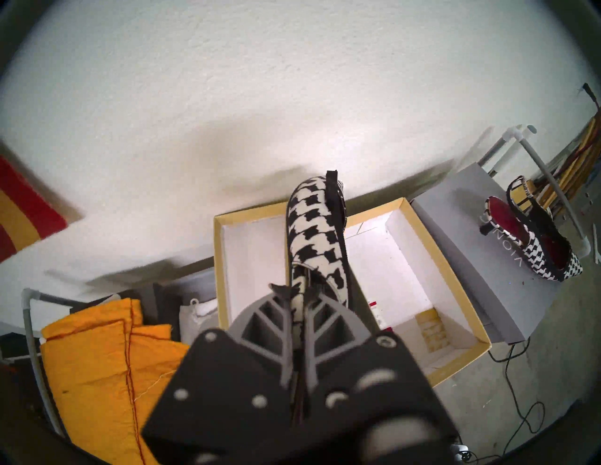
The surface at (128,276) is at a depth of 0.406 m.
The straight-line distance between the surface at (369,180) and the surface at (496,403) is 1.621 m.
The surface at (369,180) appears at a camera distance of 0.421 m.
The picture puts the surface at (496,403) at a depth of 0.997 m.
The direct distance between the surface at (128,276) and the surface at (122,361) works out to 0.216 m.
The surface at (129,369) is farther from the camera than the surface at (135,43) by 0.119 m.
